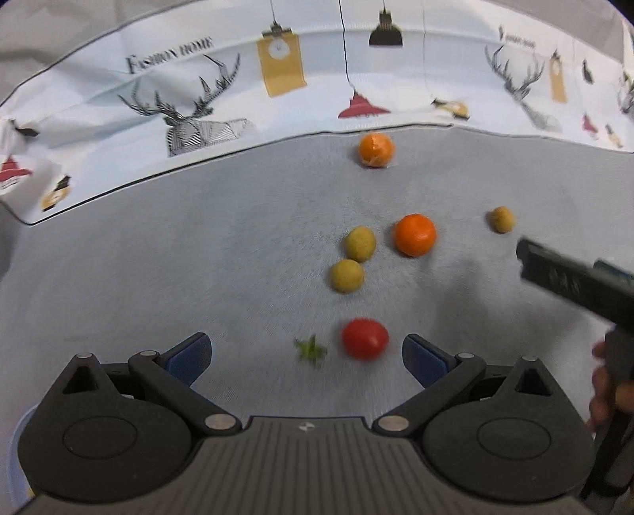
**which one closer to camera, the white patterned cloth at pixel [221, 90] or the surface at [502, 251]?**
The surface at [502, 251], it seems.

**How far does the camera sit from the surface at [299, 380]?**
About 7.8 inches.

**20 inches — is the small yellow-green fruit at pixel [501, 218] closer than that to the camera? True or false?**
true

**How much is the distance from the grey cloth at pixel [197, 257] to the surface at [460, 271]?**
Roughly 9.3 inches.

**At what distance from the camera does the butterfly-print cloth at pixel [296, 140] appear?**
This photo doesn't show any butterfly-print cloth.

